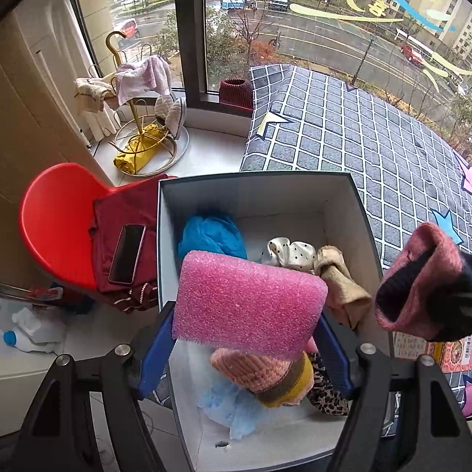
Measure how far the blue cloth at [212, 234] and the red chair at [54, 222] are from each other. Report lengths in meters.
Close to 0.427 m.
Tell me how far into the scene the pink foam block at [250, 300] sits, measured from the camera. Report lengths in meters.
Somewhere near 0.096 m.
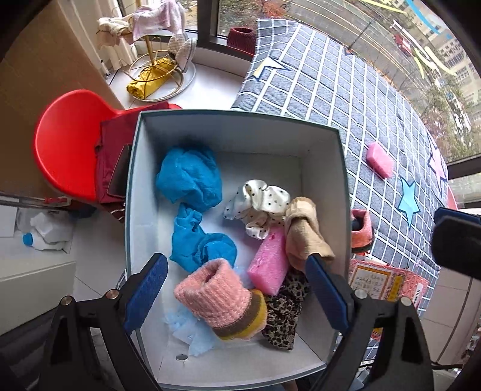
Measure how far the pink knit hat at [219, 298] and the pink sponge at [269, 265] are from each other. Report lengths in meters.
Close to 0.065 m.
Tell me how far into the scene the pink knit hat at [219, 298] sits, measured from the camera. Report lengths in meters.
Somewhere near 0.140 m.
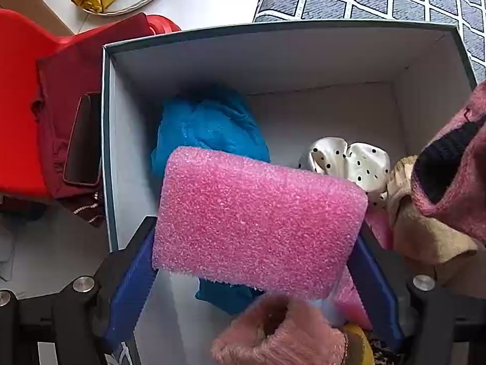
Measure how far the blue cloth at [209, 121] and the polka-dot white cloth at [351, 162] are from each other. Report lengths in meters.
Close to 0.086 m.
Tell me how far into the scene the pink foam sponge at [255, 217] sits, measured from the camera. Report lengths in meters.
Somewhere near 0.096 m.
